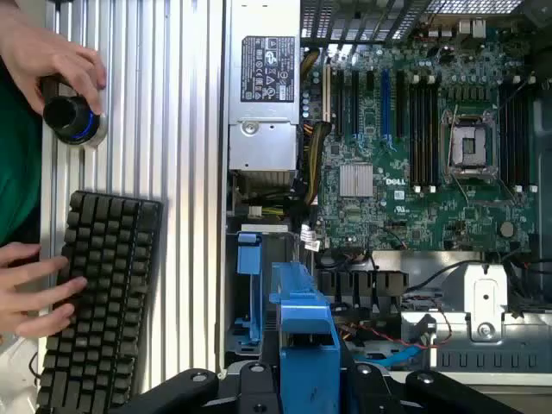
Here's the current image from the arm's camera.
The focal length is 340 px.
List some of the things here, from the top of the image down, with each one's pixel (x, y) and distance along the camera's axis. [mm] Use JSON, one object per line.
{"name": "green computer motherboard", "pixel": [386, 184], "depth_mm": 454}
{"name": "black keyboard", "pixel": [90, 365], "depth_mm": 436}

